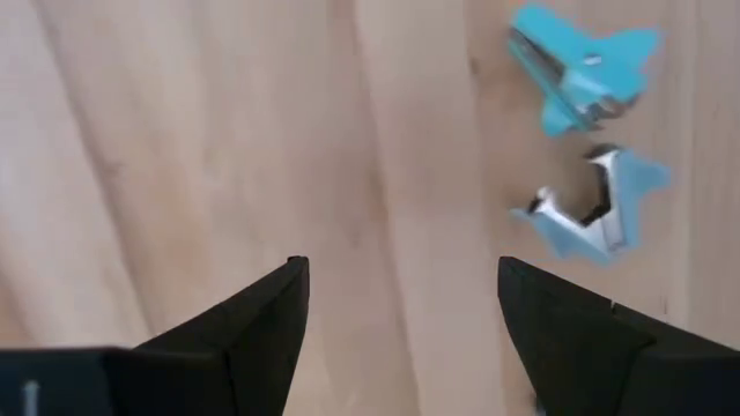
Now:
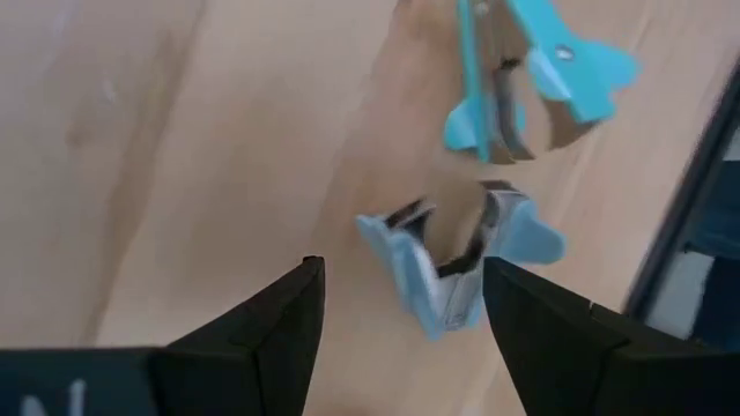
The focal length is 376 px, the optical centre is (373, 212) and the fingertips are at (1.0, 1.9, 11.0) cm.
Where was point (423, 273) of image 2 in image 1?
[570, 229]
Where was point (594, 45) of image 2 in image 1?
[614, 37]
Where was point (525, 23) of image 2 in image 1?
[553, 53]
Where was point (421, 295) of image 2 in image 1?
[577, 245]
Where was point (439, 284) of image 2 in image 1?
[588, 230]
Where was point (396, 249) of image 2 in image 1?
[539, 224]
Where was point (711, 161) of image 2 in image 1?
out of view
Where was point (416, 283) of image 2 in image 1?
[566, 238]
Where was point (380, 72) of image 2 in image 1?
[480, 114]
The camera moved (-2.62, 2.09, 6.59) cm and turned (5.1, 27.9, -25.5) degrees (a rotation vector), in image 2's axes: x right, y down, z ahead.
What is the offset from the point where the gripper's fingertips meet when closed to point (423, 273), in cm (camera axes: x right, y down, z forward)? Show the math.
In image 1: (570, 229)
Lens distortion: small
With the camera's turn undone = (570, 229) rotated by (-5.1, -27.9, 25.5) degrees = (348, 296)
Shift in x = 348 − 423 = -75 px
Pixels from centre = 348 − 373 = -25 px
Depth = (focal length × move right − pixels from centre × move ahead) ÷ shift = (376 × (-2.62) − (-25) × 6.59) ÷ (-75) = (-985.12 − (-164.75)) ÷ (-75) = -820.37 ÷ (-75) = 10.9 cm
Right of the camera = (x − centre x) × depth ÷ focal length = (423 − 373) × 10.9 ÷ 376 = 1.4 cm
Down from the camera = (y − centre y) × depth ÷ focal length = (273 − 212) × 10.9 ÷ 376 = 1.8 cm
Offset = (right, down, depth) − fingertips = (1.4, 1.8, 10.9) − (1.0, 1.9, 11.0) = (0.4, -0.1, -0.1) cm
Is that point where the fingertips would close? yes
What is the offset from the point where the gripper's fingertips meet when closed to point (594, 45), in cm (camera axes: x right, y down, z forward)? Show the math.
In image 1: (614, 37)
Lens distortion: small
With the camera's turn undone = (614, 37) rotated by (-5.1, -27.9, 25.5) degrees = (439, 163)
Shift in x = 439 − 594 = -155 px
Pixels from centre = 439 − 373 = 66 px
Depth = (focal length × move right − pixels from centre × move ahead) ÷ shift = (376 × (-2.62) − 66 × 6.59) ÷ (-155) = (-985.12 − 434.94) ÷ (-155) = -1420.06 ÷ (-155) = 9.2 cm
Right of the camera = (x − centre x) × depth ÷ focal length = (594 − 373) × 9.2 ÷ 376 = 5.4 cm
Down from the camera = (y − centre y) × depth ÷ focal length = (45 − 212) × 9.2 ÷ 376 = -4.1 cm
Offset = (right, down, depth) − fingertips = (5.4, -4.1, 9.2) − (1.0, 1.9, 11.0) = (4.4, -6.0, -1.8) cm
Is that point where the fingertips would close? no
